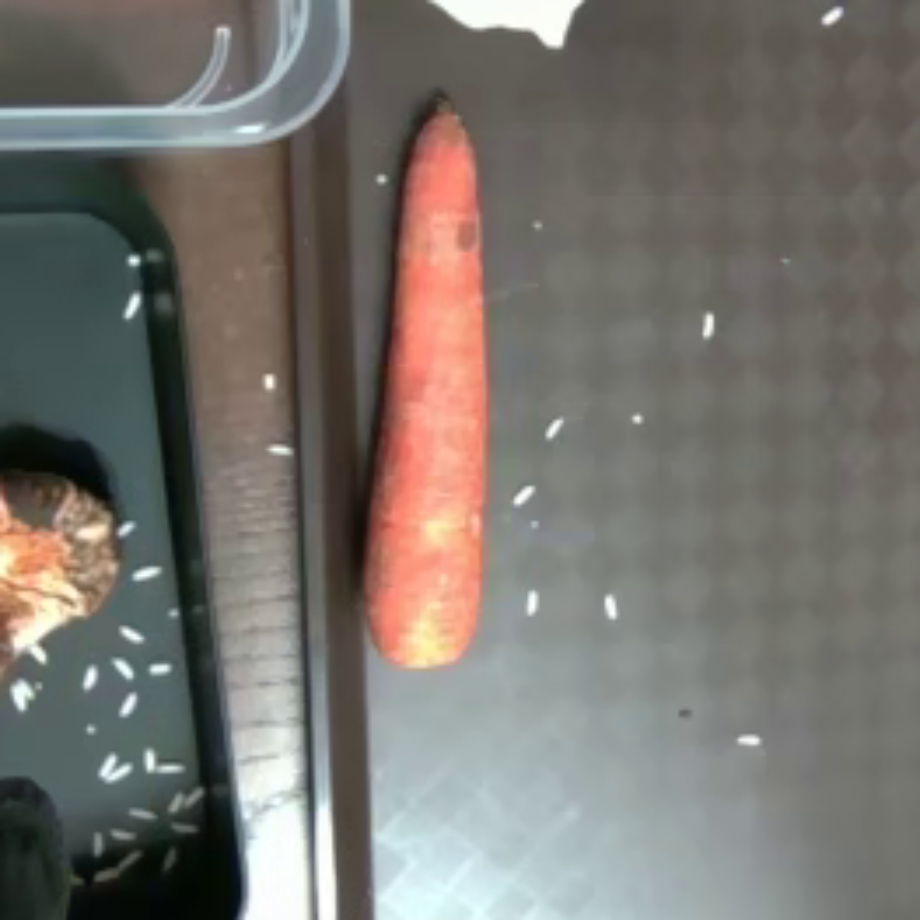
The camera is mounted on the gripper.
Operator: Direction check: does moving the black tray near (729, 820) to the carrot mean going left or right in the image?
A) left
B) right
Robot: A)
Operator: quick one: in the image, would the carrot go down or up to get to the black tray near (729, 820)?
A) up
B) down
Robot: B)
Operator: Is the carrot too wide to fit between gripper fingers that open to 0.057 m?
A) Yes
B) No
Robot: B)
